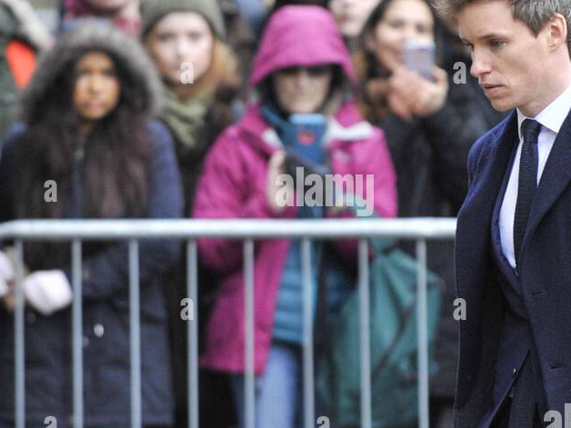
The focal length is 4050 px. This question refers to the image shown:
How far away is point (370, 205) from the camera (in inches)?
511

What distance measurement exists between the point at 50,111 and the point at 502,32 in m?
5.00

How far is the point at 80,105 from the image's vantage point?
13095 millimetres

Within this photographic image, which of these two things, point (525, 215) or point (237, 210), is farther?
point (237, 210)

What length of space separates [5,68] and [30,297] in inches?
76.2

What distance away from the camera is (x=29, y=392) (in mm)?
12560

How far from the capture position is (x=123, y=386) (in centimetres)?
1260

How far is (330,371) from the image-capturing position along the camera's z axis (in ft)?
41.6

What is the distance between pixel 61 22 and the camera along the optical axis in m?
14.8

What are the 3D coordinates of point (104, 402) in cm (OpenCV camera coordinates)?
(-56, 58, 1255)

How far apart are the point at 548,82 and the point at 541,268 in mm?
391

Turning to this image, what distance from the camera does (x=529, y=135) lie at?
8.59 meters

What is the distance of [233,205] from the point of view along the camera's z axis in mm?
13104

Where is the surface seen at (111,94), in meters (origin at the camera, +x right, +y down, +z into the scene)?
(-0.56, -0.39, 13.10)

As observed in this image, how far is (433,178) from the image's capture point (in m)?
13.3

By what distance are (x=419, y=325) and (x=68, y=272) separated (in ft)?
3.61

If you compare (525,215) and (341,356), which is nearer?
(525,215)

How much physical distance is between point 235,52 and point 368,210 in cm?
188

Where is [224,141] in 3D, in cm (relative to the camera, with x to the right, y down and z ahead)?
(-20, -24, 1324)

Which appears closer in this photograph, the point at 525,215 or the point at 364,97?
the point at 525,215

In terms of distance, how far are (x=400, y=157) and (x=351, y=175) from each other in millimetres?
436
